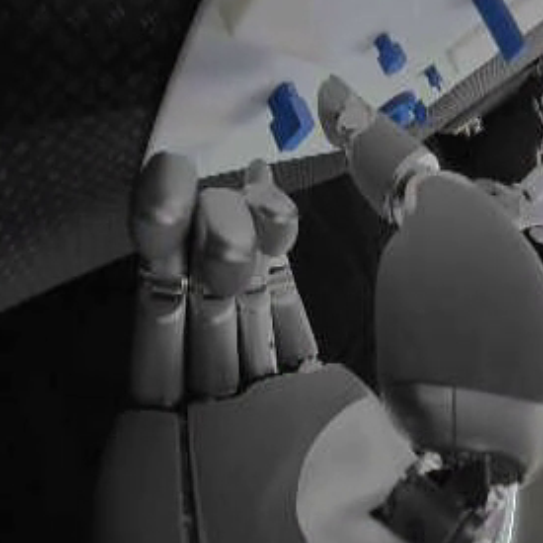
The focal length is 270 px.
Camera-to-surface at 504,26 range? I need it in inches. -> 2.9 inches
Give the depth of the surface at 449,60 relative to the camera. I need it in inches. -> 7.2 inches
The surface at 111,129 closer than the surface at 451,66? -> Yes
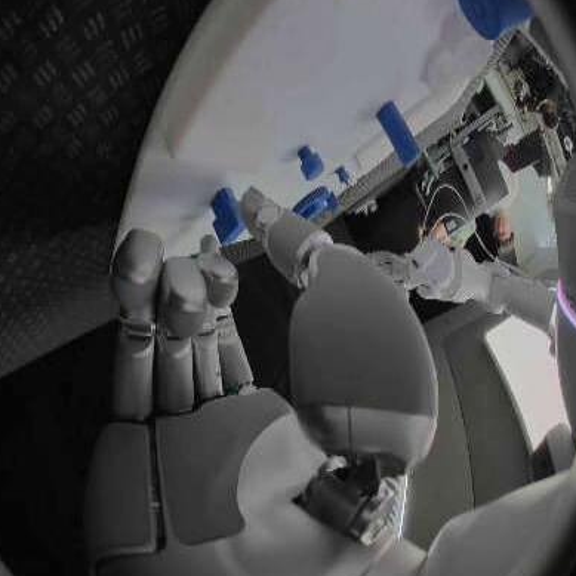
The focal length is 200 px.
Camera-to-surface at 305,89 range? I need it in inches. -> 2.4 inches
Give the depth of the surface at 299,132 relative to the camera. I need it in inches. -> 3.4 inches
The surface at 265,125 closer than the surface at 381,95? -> Yes
